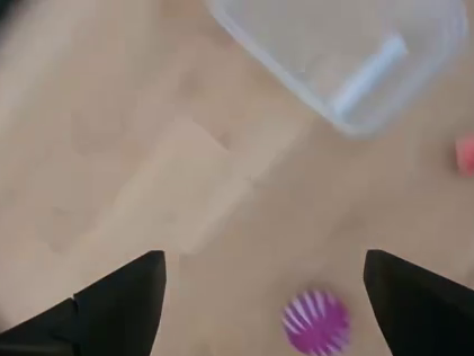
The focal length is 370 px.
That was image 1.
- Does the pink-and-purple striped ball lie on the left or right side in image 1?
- Right
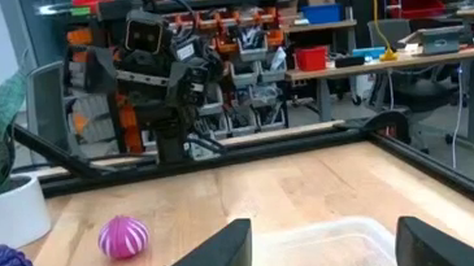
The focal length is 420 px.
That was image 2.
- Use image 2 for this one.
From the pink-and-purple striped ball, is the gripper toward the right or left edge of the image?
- Right
